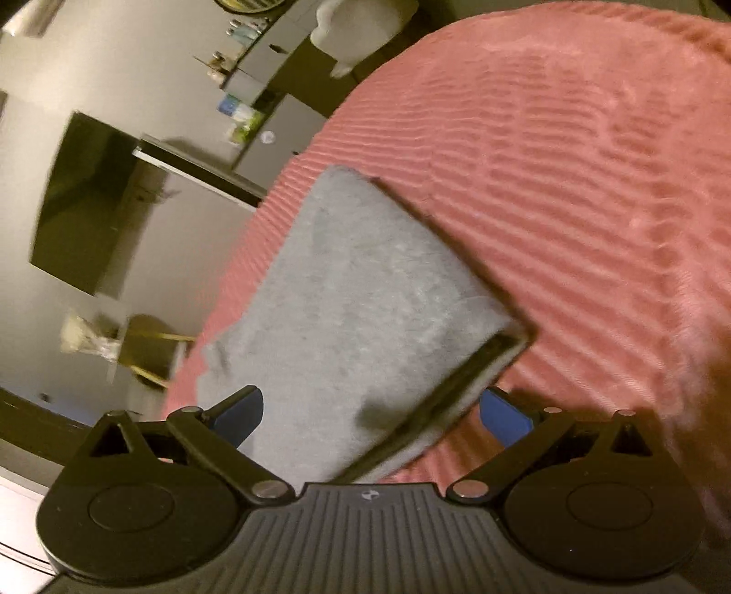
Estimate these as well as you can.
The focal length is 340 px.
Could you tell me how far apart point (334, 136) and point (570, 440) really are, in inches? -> 19.1 inches
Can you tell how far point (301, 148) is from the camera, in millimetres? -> 1297 millimetres
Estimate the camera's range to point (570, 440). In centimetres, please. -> 7.7 centimetres
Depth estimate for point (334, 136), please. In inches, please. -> 17.6 inches
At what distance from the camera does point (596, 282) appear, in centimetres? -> 13.2 centimetres
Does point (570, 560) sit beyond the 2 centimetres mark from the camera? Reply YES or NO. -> YES
